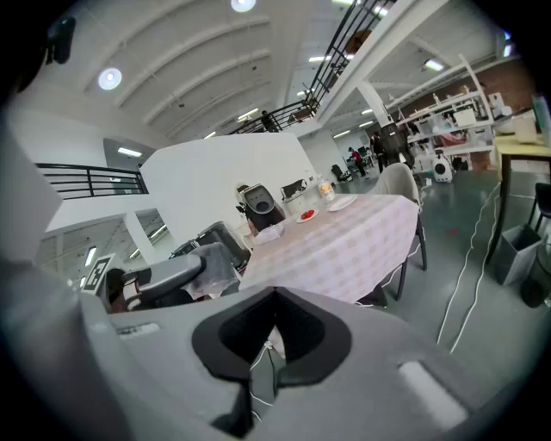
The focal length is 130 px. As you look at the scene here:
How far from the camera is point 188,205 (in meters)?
2.655

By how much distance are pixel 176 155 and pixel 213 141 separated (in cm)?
99.4

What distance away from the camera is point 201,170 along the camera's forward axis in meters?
2.578

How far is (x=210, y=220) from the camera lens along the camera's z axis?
273.2 centimetres

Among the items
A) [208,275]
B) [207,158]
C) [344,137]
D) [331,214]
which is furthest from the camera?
[344,137]

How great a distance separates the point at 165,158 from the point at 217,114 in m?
3.560

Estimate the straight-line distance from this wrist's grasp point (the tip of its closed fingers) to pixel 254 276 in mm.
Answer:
395

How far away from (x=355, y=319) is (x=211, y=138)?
353.1 centimetres

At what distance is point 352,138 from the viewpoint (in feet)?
16.156

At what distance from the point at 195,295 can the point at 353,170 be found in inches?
253.85

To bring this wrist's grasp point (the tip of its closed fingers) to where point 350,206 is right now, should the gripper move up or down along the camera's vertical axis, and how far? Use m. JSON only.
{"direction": "up", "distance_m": 0.123}

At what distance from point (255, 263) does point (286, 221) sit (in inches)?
18.36

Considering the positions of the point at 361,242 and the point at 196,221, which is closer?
the point at 361,242

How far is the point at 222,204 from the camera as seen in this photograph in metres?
2.716

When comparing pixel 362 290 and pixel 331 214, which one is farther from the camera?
pixel 331 214

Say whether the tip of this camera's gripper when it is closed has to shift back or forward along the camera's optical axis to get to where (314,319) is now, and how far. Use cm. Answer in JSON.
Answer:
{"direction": "back", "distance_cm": 4.7}

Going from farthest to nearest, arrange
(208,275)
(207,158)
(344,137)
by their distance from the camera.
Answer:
(344,137)
(207,158)
(208,275)

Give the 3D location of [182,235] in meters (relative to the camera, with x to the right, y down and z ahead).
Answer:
(-2.286, 0.344, 2.744)

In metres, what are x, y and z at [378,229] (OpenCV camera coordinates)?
(0.343, 0.027, 0.371)

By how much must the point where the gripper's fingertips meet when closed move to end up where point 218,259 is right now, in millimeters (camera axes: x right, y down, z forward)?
(-64, -6, 42)

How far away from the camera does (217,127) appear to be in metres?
4.496

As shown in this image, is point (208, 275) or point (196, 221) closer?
point (208, 275)

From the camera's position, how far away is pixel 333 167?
517.1 cm

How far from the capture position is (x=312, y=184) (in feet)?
8.301

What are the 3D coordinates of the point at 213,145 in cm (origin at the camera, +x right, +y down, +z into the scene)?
(-144.2, -174.1, 254.6)

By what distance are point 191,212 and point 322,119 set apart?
4.986 m

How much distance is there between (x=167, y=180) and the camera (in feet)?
8.320
